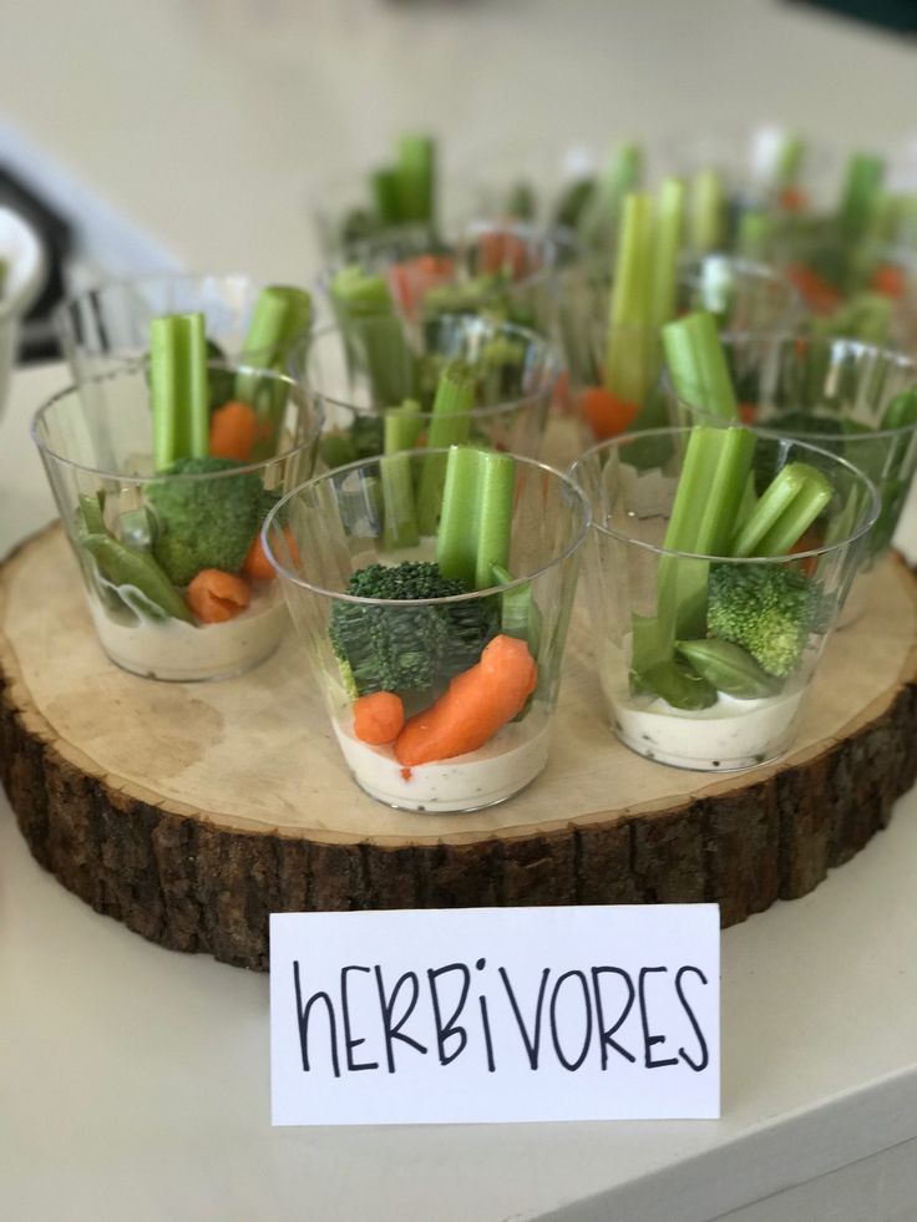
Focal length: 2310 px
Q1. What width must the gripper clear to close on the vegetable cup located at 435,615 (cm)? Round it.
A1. 7 centimetres

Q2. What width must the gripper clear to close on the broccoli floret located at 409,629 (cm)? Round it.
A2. 4 centimetres

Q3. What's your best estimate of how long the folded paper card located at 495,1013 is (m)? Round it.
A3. 0.10 metres

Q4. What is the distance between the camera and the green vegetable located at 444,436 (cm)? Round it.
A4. 61 centimetres

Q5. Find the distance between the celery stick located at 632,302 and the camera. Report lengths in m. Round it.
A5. 0.72 metres

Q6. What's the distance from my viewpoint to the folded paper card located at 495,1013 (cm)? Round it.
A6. 52 centimetres

